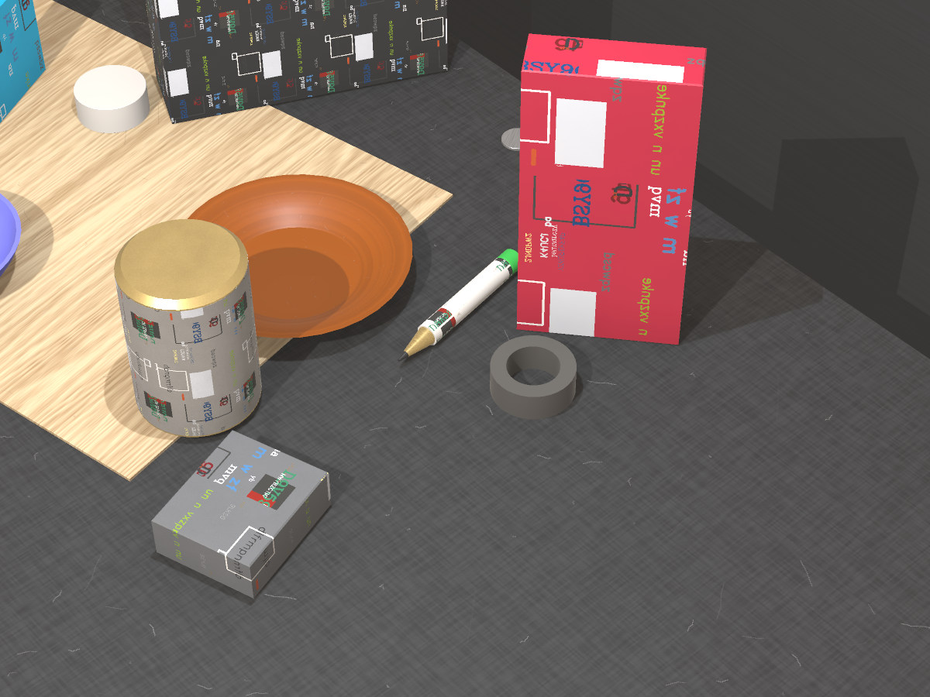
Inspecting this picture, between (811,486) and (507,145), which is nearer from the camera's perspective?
(811,486)

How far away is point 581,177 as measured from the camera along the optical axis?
1169 mm

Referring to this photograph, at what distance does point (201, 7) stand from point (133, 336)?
0.288 m

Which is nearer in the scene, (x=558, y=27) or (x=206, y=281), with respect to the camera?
(x=206, y=281)

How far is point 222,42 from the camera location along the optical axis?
1367mm

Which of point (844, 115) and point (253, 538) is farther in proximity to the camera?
point (844, 115)

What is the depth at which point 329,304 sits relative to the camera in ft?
4.165

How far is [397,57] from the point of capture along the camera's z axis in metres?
1.419

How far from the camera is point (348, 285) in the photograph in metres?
1.282

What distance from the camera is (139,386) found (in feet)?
3.881

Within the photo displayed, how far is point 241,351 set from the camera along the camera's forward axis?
1166 mm

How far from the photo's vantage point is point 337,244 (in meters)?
1.309

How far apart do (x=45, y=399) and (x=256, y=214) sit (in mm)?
191

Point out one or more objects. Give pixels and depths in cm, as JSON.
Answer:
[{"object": "cylinder", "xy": [111, 98], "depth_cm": 138.8}, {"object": "plate", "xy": [314, 250], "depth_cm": 130.5}]

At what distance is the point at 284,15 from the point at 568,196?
0.290m

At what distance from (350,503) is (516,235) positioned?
0.246m

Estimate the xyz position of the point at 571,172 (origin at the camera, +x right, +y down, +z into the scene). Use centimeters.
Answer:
(6.0, -9.9, 116.7)

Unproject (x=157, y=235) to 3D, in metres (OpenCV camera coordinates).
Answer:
(-0.172, -0.063, 1.157)
